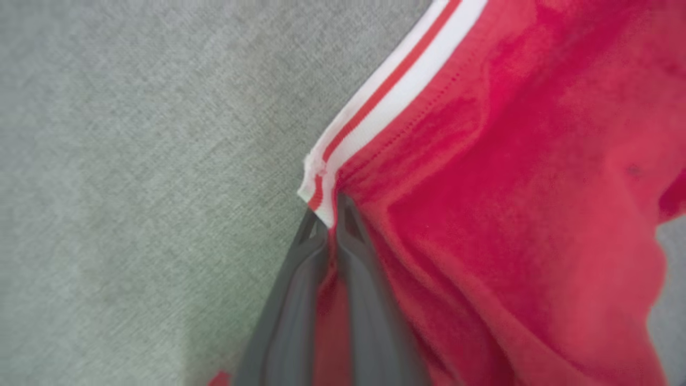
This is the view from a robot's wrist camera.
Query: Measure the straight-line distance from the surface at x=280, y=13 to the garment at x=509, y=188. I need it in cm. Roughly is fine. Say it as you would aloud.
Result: Eleven centimetres
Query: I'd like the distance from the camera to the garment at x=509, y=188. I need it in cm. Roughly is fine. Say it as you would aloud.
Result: Ten centimetres
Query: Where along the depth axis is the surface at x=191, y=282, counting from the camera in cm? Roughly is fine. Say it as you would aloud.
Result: Ten centimetres
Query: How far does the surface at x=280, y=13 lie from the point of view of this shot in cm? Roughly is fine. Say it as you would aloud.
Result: Nine centimetres
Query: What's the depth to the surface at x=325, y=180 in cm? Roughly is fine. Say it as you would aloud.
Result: Nine centimetres
